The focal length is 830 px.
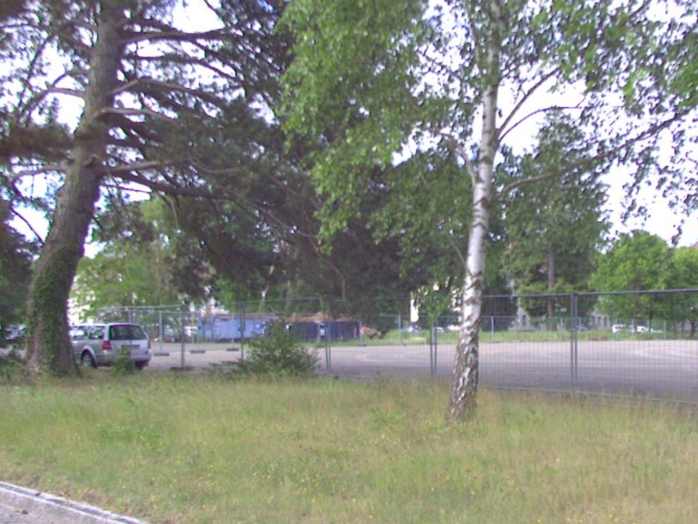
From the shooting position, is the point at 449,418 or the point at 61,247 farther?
the point at 61,247

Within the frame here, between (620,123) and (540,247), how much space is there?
2.33 metres

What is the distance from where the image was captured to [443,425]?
32.6 ft

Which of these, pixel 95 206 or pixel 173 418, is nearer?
pixel 173 418

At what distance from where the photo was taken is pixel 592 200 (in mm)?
10241

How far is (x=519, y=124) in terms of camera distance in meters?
9.93

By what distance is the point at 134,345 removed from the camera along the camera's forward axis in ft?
80.0

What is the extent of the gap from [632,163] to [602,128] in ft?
2.12

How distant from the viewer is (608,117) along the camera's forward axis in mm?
10434

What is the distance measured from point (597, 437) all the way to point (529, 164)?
3.58 m

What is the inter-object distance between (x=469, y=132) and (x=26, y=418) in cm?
620

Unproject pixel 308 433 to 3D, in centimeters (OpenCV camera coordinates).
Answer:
(-45, 191, 942)

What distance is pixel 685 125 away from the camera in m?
10.8

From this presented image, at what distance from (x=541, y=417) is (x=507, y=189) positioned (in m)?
2.69

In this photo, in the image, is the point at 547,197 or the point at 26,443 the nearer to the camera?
the point at 26,443

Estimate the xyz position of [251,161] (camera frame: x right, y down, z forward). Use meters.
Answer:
(-1.51, -1.54, 13.44)

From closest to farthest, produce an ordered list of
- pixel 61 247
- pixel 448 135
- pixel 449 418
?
pixel 449 418, pixel 448 135, pixel 61 247

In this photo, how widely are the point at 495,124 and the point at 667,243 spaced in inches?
93.9

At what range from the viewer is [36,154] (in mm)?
13432

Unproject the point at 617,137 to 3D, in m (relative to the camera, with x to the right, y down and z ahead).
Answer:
(3.33, -1.50, 10.10)

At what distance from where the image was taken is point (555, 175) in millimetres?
11586

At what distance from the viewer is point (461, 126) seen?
37.4 feet

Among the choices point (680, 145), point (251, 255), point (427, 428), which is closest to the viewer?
point (427, 428)
